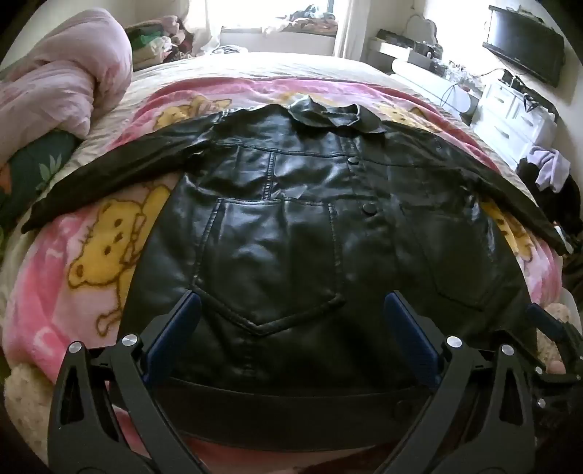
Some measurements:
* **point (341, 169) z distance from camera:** 30.4cm
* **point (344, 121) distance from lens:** 41.0cm
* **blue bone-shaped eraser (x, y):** no blue bone-shaped eraser in view
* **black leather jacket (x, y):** (292, 204)
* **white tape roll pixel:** can't see any white tape roll
